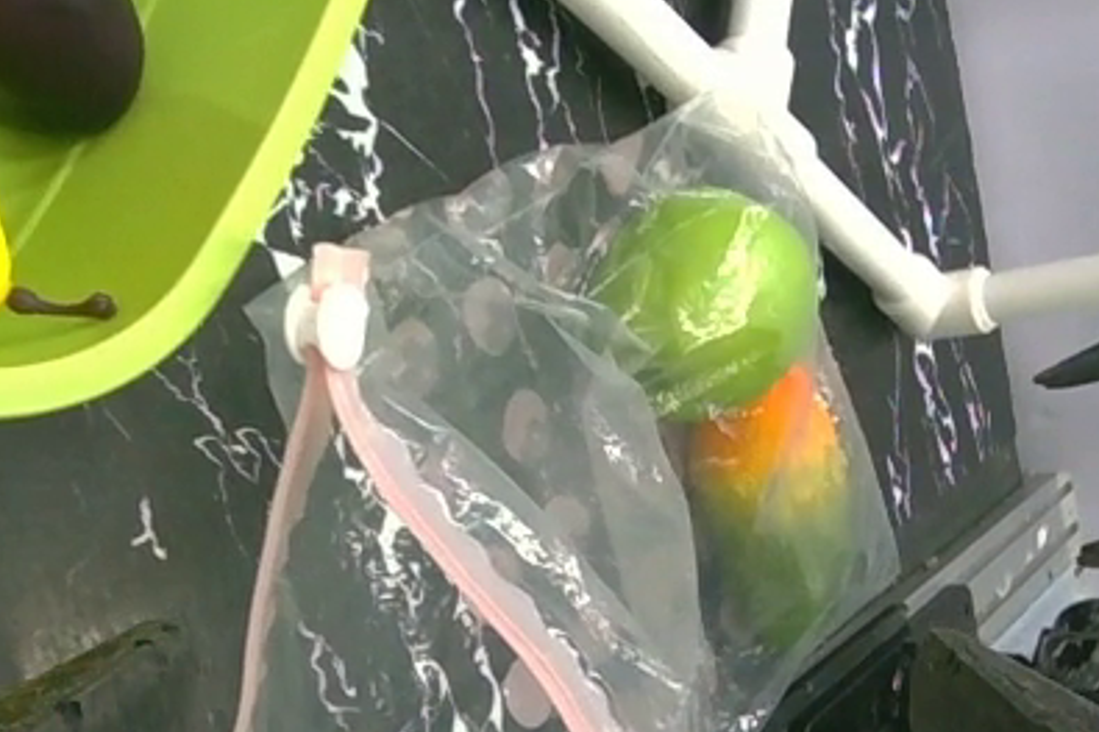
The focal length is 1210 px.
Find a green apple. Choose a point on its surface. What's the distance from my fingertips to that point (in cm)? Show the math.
Where the fingertips would meet: pixel (548, 645), depth ≈ 14.9 cm
Green apple: pixel (708, 268), depth ≈ 39.1 cm
Forward = object depth - fingertip depth = 39.1 - 14.9 = 24.2 cm
Right of the fingertips ≈ 4.8 cm
Down from the fingertips ≈ -9.3 cm
Straight-line distance = sqrt(forward^2 + right^2 + down^2) = sqrt(24.2^2 + 4.8^2 + (-9.3)^2) = 26.4 cm
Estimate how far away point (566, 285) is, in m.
0.415
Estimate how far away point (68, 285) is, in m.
0.245
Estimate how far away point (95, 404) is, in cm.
29.7
